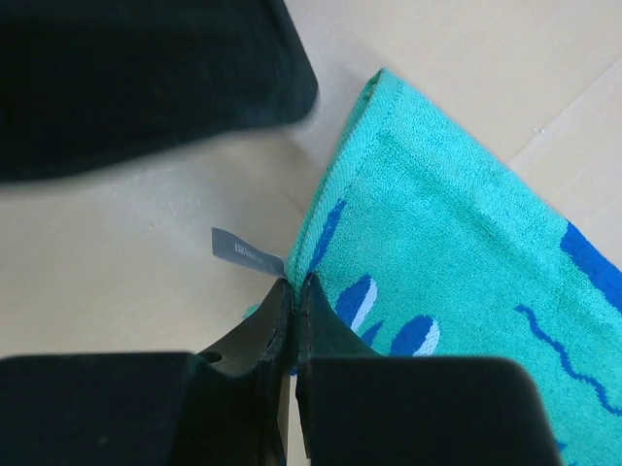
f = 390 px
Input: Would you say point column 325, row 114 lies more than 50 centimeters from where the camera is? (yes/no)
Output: no
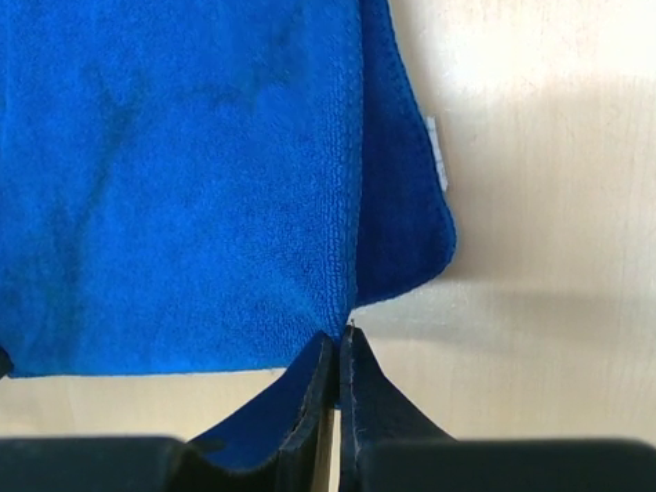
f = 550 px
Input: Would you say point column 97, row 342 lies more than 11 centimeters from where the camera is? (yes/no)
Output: yes
